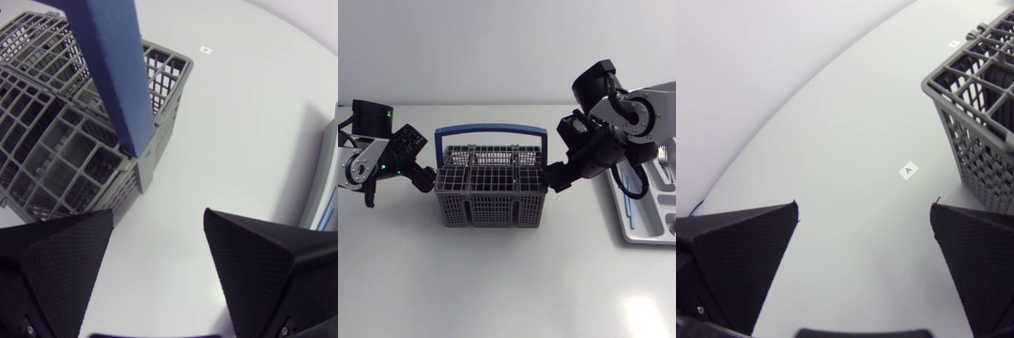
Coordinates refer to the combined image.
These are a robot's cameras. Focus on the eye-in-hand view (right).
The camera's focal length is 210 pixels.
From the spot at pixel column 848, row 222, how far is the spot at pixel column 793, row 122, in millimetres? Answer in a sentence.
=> A string stretched from the spot at pixel column 848, row 222 to the spot at pixel column 793, row 122 would measure 260 mm.
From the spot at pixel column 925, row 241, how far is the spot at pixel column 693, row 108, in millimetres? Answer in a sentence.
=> A string stretched from the spot at pixel column 925, row 241 to the spot at pixel column 693, row 108 would measure 532 mm.
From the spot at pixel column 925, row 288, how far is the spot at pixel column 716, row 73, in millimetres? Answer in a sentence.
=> A string stretched from the spot at pixel column 925, row 288 to the spot at pixel column 716, row 73 would measure 530 mm.
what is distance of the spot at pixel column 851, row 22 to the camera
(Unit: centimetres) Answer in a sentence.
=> The depth of the spot at pixel column 851, row 22 is 44.2 cm.
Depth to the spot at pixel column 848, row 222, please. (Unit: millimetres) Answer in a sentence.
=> Seen from the camera, the spot at pixel column 848, row 222 lies at a depth of 227 mm.
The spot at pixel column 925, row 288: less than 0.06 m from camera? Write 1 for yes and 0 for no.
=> 0
